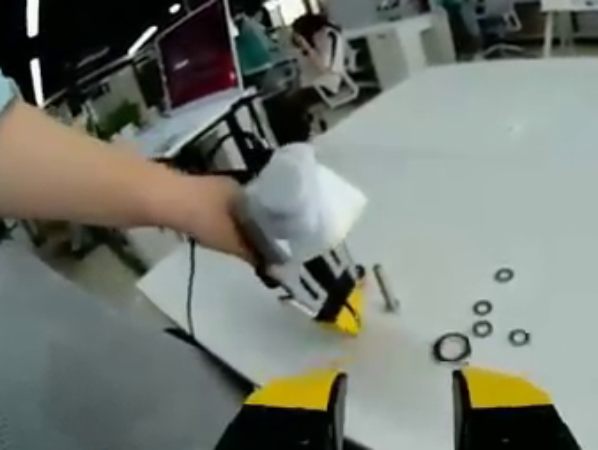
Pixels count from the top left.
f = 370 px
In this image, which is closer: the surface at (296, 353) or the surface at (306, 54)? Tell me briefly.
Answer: The closer one is the surface at (296, 353).
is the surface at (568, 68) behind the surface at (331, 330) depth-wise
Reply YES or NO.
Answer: YES
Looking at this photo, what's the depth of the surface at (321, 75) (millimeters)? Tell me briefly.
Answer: The depth is 2582 mm.
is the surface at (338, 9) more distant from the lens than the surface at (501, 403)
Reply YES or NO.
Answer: YES
